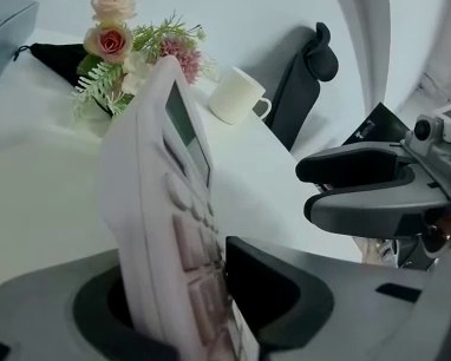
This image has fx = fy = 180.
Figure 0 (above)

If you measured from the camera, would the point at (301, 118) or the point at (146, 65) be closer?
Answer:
Pretty sure it's the point at (146, 65).
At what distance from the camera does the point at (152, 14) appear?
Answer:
Somewhere near 28.9 cm.
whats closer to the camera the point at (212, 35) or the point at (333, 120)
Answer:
The point at (212, 35) is nearer the lens.
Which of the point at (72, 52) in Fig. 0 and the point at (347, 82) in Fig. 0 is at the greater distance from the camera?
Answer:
My answer is the point at (347, 82) in Fig. 0.
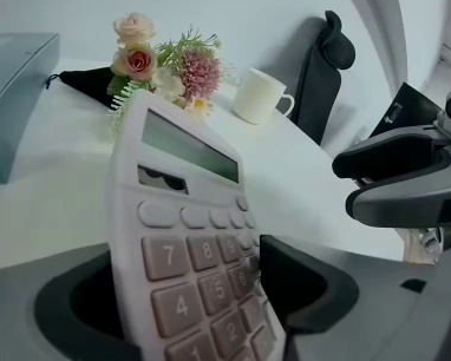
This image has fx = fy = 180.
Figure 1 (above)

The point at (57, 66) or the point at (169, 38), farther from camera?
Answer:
That's the point at (169, 38).
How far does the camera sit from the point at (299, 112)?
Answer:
Estimated at 58.6 cm.
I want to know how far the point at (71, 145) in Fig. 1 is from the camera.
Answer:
Maybe 13.3 cm.
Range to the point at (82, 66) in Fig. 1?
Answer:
The point at (82, 66) in Fig. 1 sits about 24.5 cm away.
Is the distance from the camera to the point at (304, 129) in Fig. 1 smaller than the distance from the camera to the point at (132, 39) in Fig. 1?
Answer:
No
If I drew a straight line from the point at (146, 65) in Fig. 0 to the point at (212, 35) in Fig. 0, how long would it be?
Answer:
About 42.7 cm.
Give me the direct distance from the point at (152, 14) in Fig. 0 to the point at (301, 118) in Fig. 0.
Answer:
Close to 78.2 cm.
